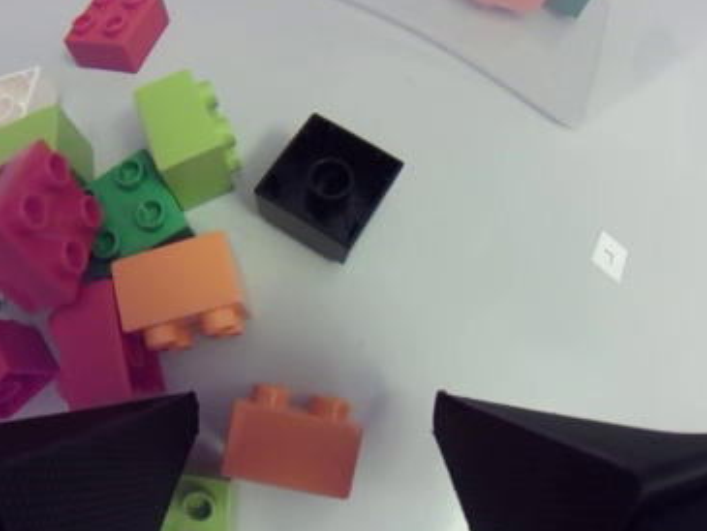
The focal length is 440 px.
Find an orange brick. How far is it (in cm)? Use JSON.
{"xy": [295, 442], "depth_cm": 9.9}
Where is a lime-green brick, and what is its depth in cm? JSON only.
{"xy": [186, 134], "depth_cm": 11.3}
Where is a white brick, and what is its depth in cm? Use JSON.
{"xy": [10, 105], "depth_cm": 12.4}
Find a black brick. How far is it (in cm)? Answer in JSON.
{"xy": [326, 181], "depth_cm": 12.8}
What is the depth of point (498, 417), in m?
0.07
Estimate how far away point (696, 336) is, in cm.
14.4
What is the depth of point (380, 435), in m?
0.13
